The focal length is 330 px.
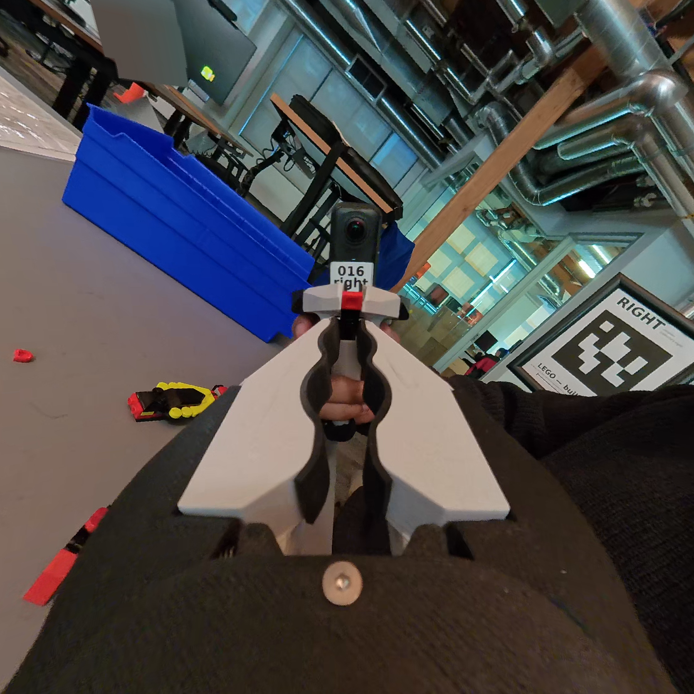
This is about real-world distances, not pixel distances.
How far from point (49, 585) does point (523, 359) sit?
87.9 cm

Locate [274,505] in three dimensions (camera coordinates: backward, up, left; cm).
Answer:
(-6.5, -3.2, 1.4)

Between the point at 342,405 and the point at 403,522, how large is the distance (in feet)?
0.672

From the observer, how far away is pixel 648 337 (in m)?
0.706

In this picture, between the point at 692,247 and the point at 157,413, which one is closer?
the point at 157,413

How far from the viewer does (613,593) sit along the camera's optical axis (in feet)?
0.170

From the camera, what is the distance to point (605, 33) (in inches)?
79.07

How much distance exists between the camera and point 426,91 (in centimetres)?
444.7

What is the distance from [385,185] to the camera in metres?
1.627

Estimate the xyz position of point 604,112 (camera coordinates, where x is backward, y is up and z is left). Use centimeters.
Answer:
(-217.4, 149.2, -164.0)

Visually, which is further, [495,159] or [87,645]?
[495,159]

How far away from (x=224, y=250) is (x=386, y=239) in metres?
1.660

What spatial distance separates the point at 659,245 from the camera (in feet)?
8.534

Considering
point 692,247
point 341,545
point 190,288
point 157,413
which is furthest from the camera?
point 692,247

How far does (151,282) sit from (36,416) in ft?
0.716

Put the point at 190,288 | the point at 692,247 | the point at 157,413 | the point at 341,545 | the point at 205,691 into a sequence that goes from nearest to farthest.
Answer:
the point at 205,691 < the point at 157,413 < the point at 341,545 < the point at 190,288 < the point at 692,247

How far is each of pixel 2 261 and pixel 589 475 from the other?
48.5cm

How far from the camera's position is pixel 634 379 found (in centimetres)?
70.7

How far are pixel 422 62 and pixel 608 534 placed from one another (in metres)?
5.243

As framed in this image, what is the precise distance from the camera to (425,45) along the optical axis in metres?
3.714

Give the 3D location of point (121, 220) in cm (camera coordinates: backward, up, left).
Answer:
(-37.1, 13.8, 24.7)

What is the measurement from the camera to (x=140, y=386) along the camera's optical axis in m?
0.243
